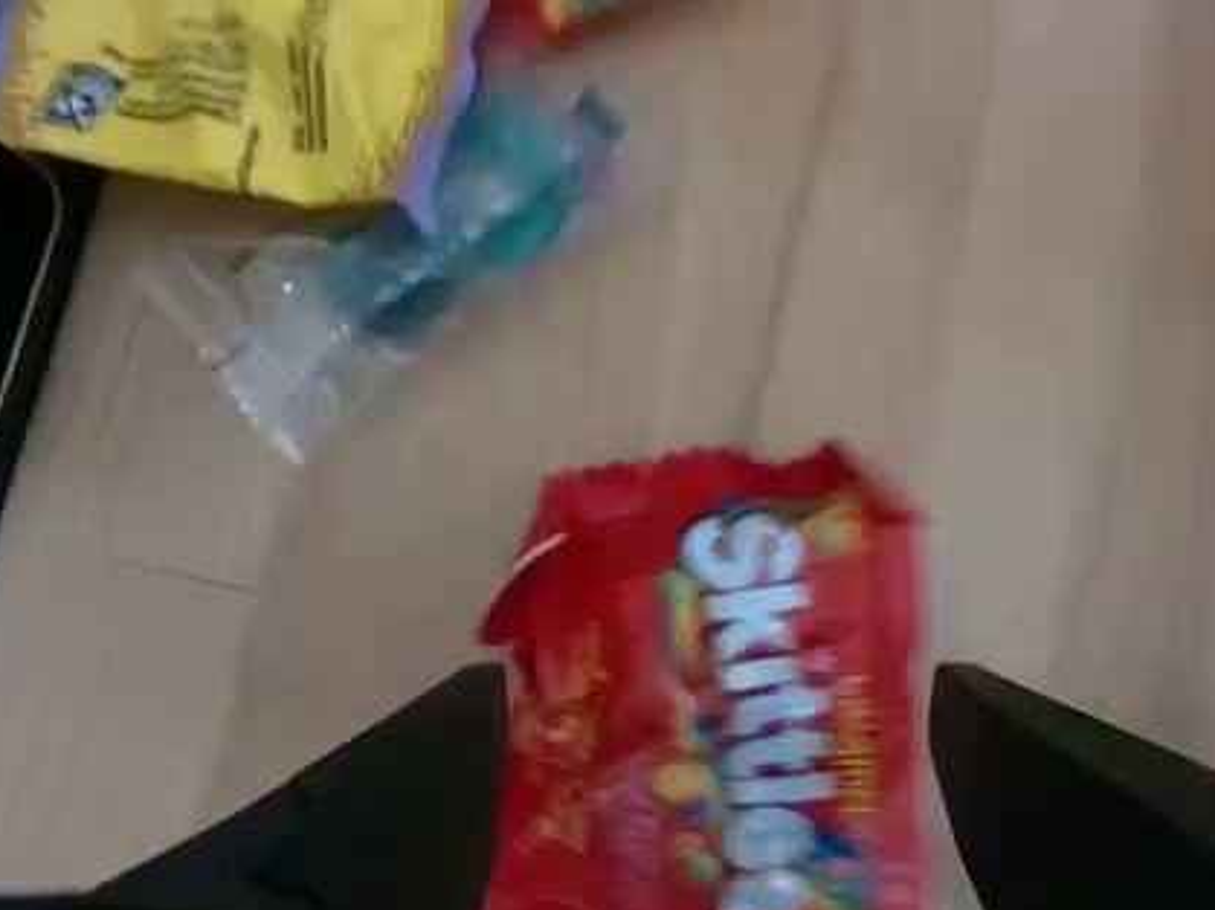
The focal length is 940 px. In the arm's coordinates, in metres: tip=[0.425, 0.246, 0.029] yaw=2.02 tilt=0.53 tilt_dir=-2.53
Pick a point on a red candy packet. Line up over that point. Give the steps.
Red candy packet: at (711, 769)
Going straight down, the gripper lands at: (721, 686)
Gap right in the image ≈ -0.002 m
Gap up in the image ≈ -0.010 m
Image right, in the arm's axes = (cos(yaw), sin(yaw)) = (cos(2.02), sin(2.02)) = (-0.434, 0.901)
Image up, in the arm's axes = (-sin(yaw), cos(yaw)) = (-0.901, -0.434)
Move = gap right * image right + gap up * image up = -0.002 * (-0.434, 0.901) + (-0.010) * (-0.901, -0.434) = (0.010, 0.003) m
New position = tip + move = (0.425, 0.246) + (0.010, 0.003) = (0.435, 0.249) m
Distance to move = sqrt(0.010^2 + 0.003^2) = 0.010 m
Lined up before the move (within 0.02 m)? 0.010 < 0.02, so yes
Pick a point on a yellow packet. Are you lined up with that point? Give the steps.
Yellow packet: at (242, 88)
Going straight down, the gripper lands at: (721, 686)
Gap right in the image ≈ -0.064 m
Gap up in the image ≈ 0.081 m
Image right, in the arm's axes = (cos(yaw), sin(yaw)) = (cos(2.02), sin(2.02)) = (-0.434, 0.901)
Image up, in the arm's axes = (-sin(yaw), cos(yaw)) = (-0.901, -0.434)
Move = gap right * image right + gap up * image up = -0.064 * (-0.434, 0.901) + 0.081 * (-0.901, -0.434) = (-0.045, -0.093) m
New position = tip + move = (0.425, 0.246) + (-0.045, -0.093) = (0.380, 0.153) m
Distance to move = sqrt((-0.045)^2 + (-0.093)^2) = 0.103 m
Lined up (within 0.02 m)? 0.103 >= 0.02, so no
